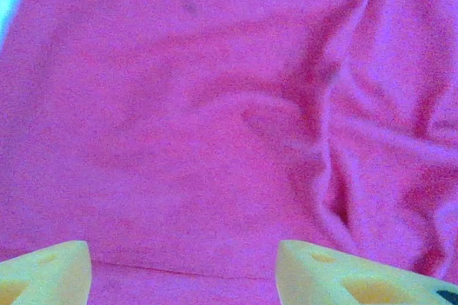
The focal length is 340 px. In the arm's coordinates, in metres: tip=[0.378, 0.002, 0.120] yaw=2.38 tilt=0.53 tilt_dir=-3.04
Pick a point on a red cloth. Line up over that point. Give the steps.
Red cloth: pixel (213, 91)
Spot straight below the gripper: (115, 183)
Error right in the image ≈ 0.059 m
Error up in the image ≈ 0.051 m
Image right, in the arm's axes = (cos(yaw), sin(yaw)) = (cos(2.38), sin(2.38)) = (-0.724, 0.690)
Image up, in the arm's axes = (-sin(yaw), cos(yaw)) = (-0.690, -0.724)
Move = error right × image right + error up × image up = 0.059 × (-0.724, 0.690) + 0.051 × (-0.690, -0.724) = (-0.078, 0.004) m
Goal = tip + move = (0.378, 0.002) + (-0.078, 0.004) = (0.300, 0.006) m
Distance to move = √((-0.078)² + 0.004²) = 0.078 m
Lined up to begin with (within 0.02 m)? 0.078 ≥ 0.02, so no
